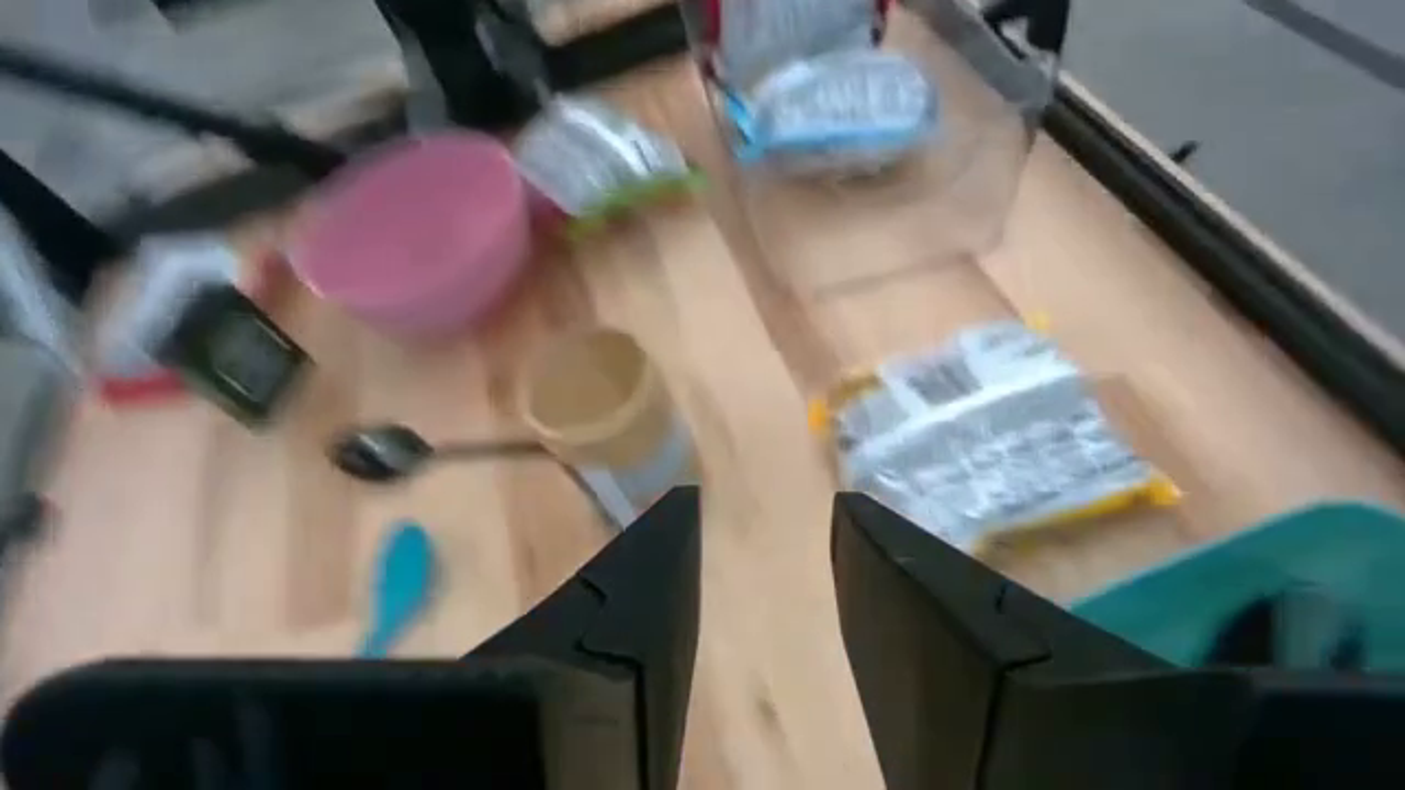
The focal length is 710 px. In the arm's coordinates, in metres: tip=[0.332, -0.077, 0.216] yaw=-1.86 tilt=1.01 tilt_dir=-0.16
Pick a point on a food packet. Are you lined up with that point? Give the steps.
Food packet: pixel (978, 442)
Where the gripper would land if it went straight down: (841, 772)
Gap right in the image ≈ 0.074 m
Gap up in the image ≈ 0.119 m
Image right, in the arm's axes = (cos(yaw), sin(yaw)) = (cos(-1.86), sin(-1.86)) = (-0.285, -0.958)
Image up, in the arm's axes = (-sin(yaw), cos(yaw)) = (0.958, -0.285)
Move = gap right × image right + gap up × image up = 0.074 × (-0.285, -0.958) + 0.119 × (0.958, -0.285) = (0.093, -0.105) m
Goal = tip + move = (0.332, -0.077) + (0.093, -0.105) = (0.425, -0.182) m
Distance to move = √(0.093² + (-0.105)²) = 0.140 m
Lined up (within 0.02 m)? 0.140 ≥ 0.02, so no
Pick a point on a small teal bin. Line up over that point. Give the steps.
Small teal bin: pixel (1329, 545)
Where the gripper would land if it went straight down: (841, 772)
Gap right in the image ≈ 0.189 m
Gap up in the image ≈ 0.063 m
Image right, in the arm's axes = (cos(yaw), sin(yaw)) = (cos(-1.86), sin(-1.86)) = (-0.285, -0.958)
Image up, in the arm's axes = (-sin(yaw), cos(yaw)) = (0.958, -0.285)
Move = gap right × image right + gap up × image up = 0.189 × (-0.285, -0.958) + 0.063 × (0.958, -0.285) = (0.006, -0.199) m
Goal = tip + move = (0.332, -0.077) + (0.006, -0.199) = (0.338, -0.276) m
Distance to move = √(0.006² + (-0.199)²) = 0.199 m
Already lined up (within 0.02 m)? 0.199 ≥ 0.02, so no
